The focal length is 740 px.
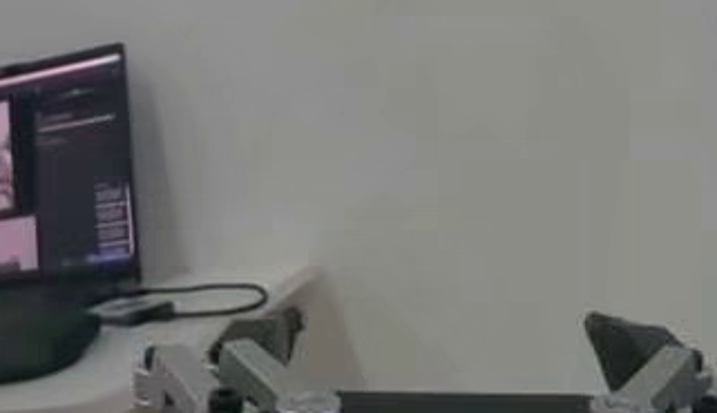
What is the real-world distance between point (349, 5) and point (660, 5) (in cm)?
29.9

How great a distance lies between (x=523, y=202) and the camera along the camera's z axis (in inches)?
27.42

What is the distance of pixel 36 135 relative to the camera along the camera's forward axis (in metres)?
0.813

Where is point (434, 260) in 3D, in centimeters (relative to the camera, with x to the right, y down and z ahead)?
(7.6, 5.2, 73.1)

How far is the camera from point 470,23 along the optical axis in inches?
27.27

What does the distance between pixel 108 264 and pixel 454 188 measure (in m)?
0.364

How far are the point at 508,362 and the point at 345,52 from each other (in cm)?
34.6

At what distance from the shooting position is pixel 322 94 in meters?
0.748

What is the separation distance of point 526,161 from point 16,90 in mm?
554

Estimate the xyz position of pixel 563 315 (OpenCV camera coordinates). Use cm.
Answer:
(19.6, 10.4, 69.7)

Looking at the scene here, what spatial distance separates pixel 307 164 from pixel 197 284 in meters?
0.159

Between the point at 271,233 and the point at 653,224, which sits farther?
the point at 271,233

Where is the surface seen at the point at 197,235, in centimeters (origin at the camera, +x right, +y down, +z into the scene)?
(-17.1, 2.9, 81.0)

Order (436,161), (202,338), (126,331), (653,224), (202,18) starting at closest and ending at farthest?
(202,338) → (126,331) → (653,224) → (436,161) → (202,18)

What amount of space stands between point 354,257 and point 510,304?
16.3cm

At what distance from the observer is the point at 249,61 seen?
2.524ft

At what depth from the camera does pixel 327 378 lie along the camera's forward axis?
0.782m

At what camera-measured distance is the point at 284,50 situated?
2.478 ft

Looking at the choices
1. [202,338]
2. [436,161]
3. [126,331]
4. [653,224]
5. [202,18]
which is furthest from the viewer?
[202,18]

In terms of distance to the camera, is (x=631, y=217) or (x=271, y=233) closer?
(x=631, y=217)

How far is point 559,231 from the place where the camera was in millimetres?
689

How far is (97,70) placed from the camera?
0.790 m

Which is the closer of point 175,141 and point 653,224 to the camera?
point 653,224
